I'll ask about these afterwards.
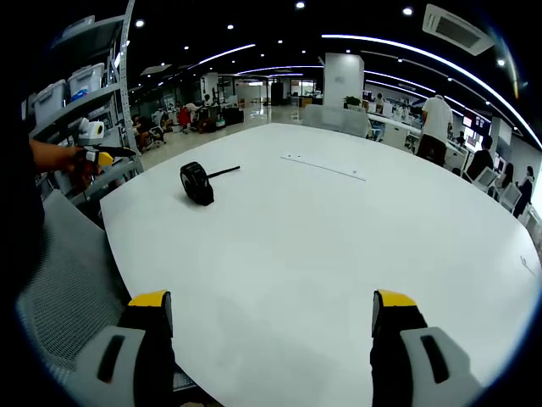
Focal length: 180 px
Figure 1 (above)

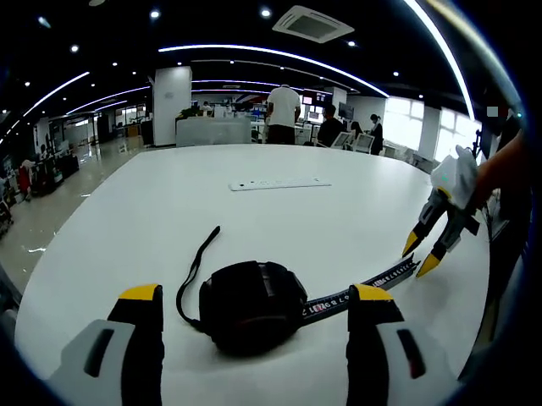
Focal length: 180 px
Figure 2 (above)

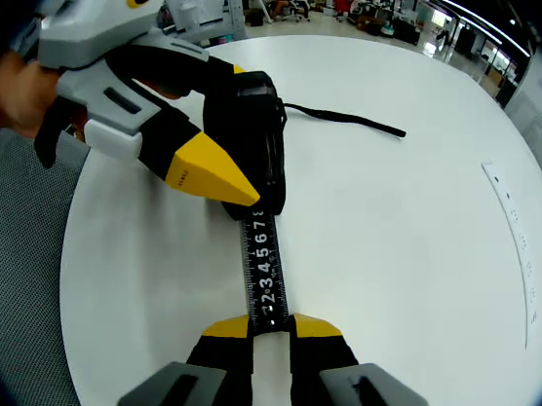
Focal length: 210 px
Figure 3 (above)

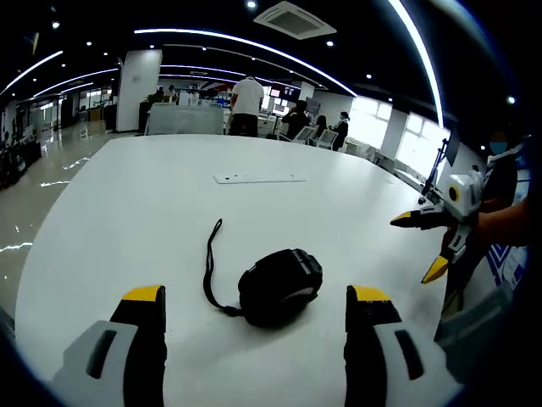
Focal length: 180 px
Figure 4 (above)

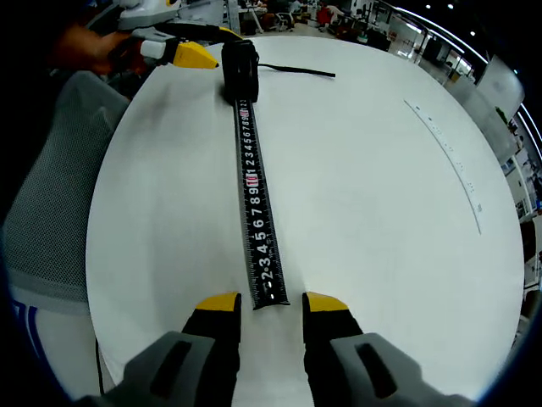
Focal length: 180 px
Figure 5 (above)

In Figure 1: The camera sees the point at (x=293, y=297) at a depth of 220 millimeters.
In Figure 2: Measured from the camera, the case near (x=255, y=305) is 102 millimeters away.
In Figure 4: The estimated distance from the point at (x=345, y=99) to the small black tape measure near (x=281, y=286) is 7499 millimeters.
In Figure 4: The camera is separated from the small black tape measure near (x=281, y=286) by 144 millimeters.
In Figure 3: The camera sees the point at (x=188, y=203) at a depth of 165 millimeters.
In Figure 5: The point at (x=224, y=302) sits 90 millimeters from the camera.
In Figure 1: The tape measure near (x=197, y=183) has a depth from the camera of 366 millimeters.
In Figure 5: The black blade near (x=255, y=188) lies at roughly 153 millimeters from the camera.
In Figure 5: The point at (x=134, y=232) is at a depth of 147 millimeters.
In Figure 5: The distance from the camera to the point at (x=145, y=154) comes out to 186 millimeters.
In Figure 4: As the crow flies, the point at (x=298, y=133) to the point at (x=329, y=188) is 2643 millimeters.
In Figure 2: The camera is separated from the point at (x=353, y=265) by 232 millimeters.
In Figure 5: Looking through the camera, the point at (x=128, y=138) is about 204 millimeters away.
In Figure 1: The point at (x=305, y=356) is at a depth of 153 millimeters.
